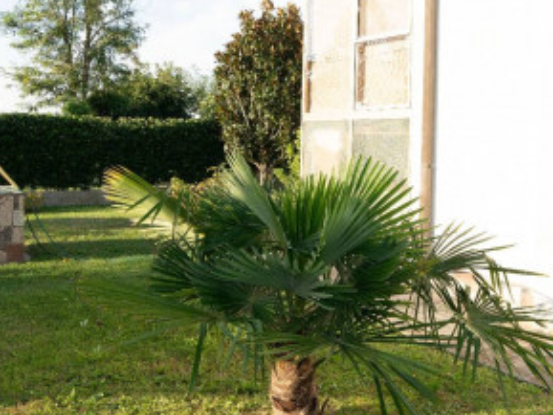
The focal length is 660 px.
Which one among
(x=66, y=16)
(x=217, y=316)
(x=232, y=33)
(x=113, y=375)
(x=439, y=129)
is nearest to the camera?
(x=217, y=316)

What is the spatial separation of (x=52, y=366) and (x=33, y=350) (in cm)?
45

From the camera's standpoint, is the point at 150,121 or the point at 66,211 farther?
the point at 150,121

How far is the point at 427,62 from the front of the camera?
706 centimetres

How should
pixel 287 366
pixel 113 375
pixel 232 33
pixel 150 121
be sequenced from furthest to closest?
pixel 150 121
pixel 232 33
pixel 113 375
pixel 287 366

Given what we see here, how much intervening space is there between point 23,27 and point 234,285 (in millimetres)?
29480

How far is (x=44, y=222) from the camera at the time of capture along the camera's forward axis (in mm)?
13278

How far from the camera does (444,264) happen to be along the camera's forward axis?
140 inches

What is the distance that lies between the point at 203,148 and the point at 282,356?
52.8 ft

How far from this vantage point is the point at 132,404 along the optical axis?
429 centimetres

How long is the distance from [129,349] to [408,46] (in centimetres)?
450

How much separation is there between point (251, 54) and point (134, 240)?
4.72 m

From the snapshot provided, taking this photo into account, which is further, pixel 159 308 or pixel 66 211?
pixel 66 211

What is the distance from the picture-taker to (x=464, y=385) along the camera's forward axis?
176 inches

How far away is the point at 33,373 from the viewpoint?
4.87m

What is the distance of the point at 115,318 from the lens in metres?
6.30

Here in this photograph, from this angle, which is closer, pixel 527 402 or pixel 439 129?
pixel 527 402

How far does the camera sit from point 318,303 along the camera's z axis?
2954 mm

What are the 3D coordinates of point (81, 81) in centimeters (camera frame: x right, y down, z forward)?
(-848, -556, 2909)

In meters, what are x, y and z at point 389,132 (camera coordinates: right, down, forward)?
(1.35, -0.89, 7.73)

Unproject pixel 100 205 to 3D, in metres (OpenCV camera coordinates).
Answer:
(-4.43, -0.09, 17.18)

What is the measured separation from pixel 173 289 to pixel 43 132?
14.7 metres

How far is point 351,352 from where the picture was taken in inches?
110
